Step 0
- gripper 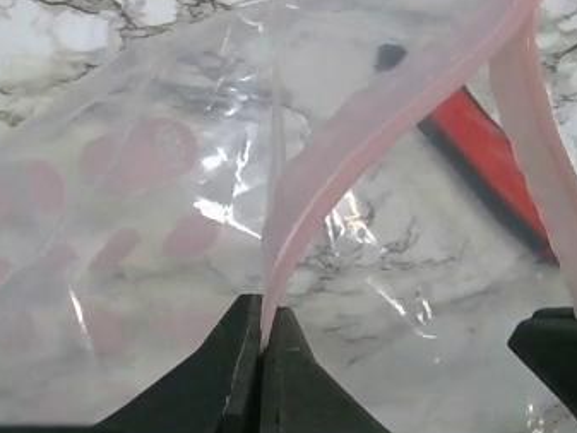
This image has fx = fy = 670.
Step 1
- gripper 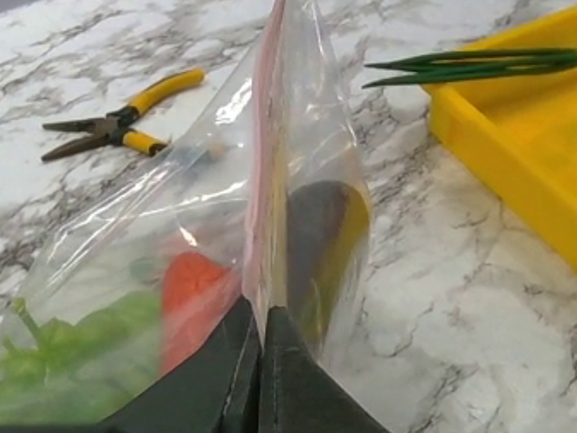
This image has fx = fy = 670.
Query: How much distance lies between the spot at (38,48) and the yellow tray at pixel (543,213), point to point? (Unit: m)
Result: approx 0.500 metres
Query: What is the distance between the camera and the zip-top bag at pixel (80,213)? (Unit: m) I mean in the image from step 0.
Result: Estimated at 0.367 metres.
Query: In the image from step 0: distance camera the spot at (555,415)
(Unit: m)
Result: It's roughly 0.362 metres from the lens.
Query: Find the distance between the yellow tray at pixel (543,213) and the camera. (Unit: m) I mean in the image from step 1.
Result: I'd estimate 0.467 metres.
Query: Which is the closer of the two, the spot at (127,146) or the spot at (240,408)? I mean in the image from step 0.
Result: Closer: the spot at (240,408)
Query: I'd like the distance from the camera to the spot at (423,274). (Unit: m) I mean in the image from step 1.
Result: Depth: 0.471 metres.
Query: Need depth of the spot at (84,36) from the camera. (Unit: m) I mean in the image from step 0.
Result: Approximately 0.381 metres.
